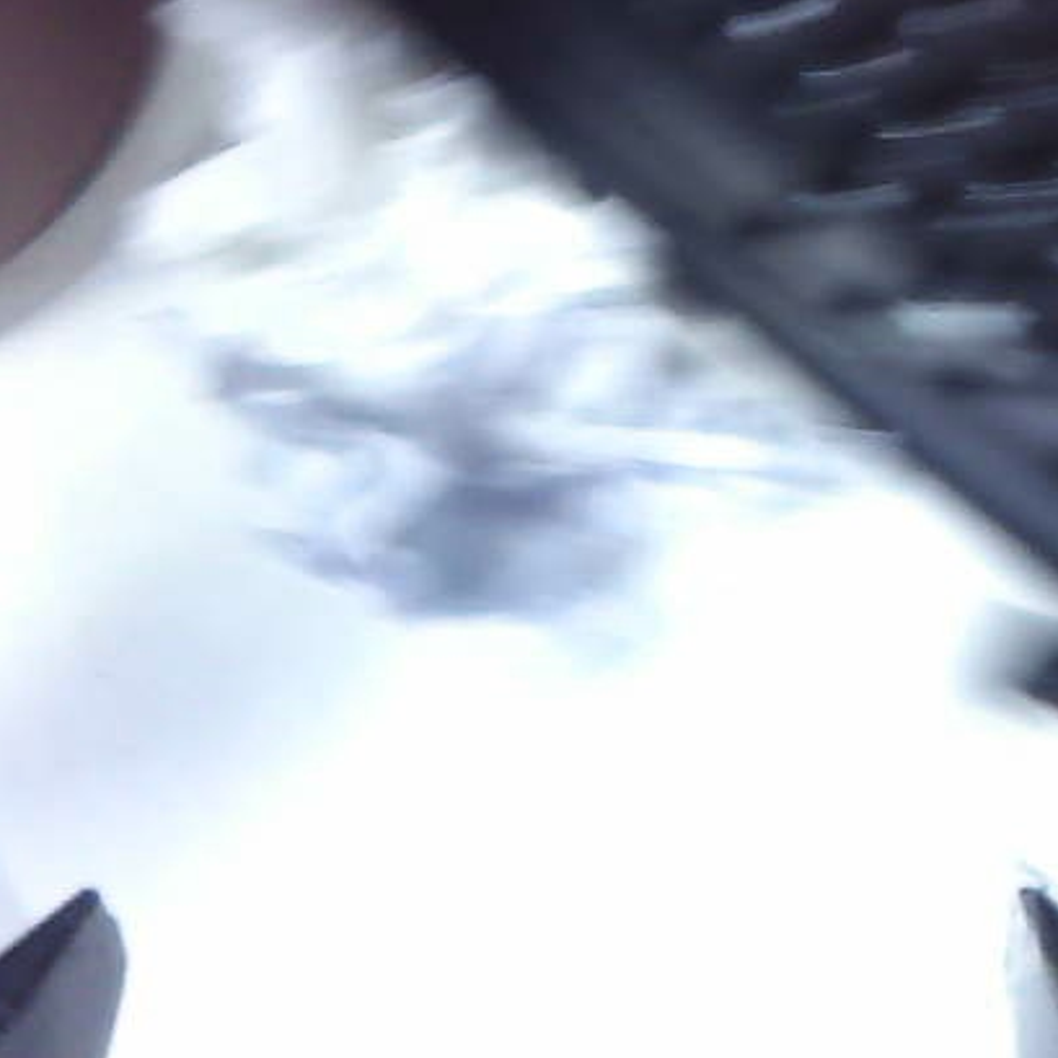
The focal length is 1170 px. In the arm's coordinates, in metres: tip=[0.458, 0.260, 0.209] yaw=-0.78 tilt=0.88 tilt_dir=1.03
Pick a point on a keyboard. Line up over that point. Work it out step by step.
Keyboard: at (1043, 169)
Spot straight below the gripper: (804, 860)
Error right in the picture ≈ 0.046 m
Error up in the picture ≈ 0.110 m
Picture right, in the arm's axes = (cos(yaw), sin(yaw)) = (cos(-0.78), sin(-0.78)) = (0.711, -0.703)
Picture up, in the arm's axes = (-sin(yaw), cos(yaw)) = (0.703, 0.711)
Move = error right · picture right + error up · picture up = 0.046 · (0.711, -0.703) + 0.110 · (0.703, 0.711) = (0.110, 0.046) m
Target = tip + move = (0.458, 0.260) + (0.110, 0.046) = (0.568, 0.306) m
Distance to move = √(0.110² + 0.046²) = 0.119 m
Lined up to begin with (within 0.02 m)? 0.119 ≥ 0.02, so no
